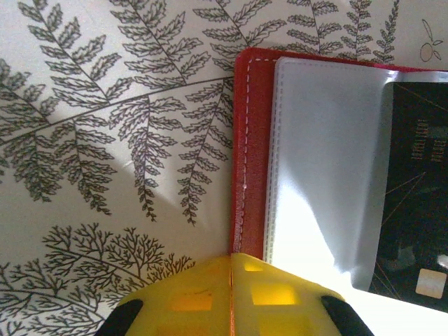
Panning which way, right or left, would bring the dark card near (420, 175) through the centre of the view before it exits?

Right.

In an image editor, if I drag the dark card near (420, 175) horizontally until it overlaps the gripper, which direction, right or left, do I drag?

Left.

